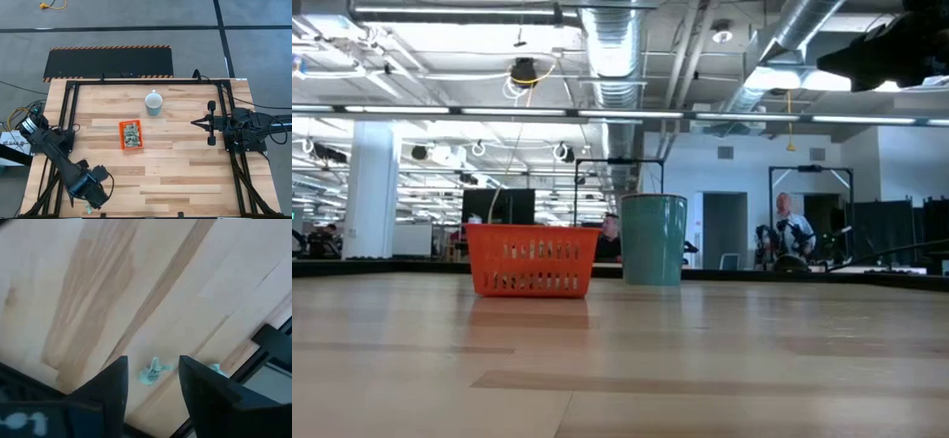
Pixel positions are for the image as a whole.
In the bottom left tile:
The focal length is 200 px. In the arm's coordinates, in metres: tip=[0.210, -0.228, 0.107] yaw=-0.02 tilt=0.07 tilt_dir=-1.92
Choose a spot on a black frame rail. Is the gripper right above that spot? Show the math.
Black frame rail: at (282, 340)
Going straight down, the gripper lands at: (149, 306)
Error right in the picture ≈ 0.145 m
Error up in the picture ≈ -0.035 m
Picture right, in the arm's axes = (cos(yaw), sin(yaw)) = (cos(-0.02), sin(-0.02)) = (1.000, -0.020)
Picture up, in the arm's axes = (-sin(yaw), cos(yaw)) = (0.020, 1.000)
Move = error right × picture right + error up × picture up = 0.145 × (1.000, -0.020) + (-0.035) × (0.020, 1.000) = (0.144, -0.038) m
Target = tip + move = (0.210, -0.228) + (0.144, -0.038) = (0.354, -0.266) m
Distance to move = √(0.144² + (-0.038)²) = 0.149 m
Lined up (within 0.02 m)? 0.149 ≥ 0.02, so no
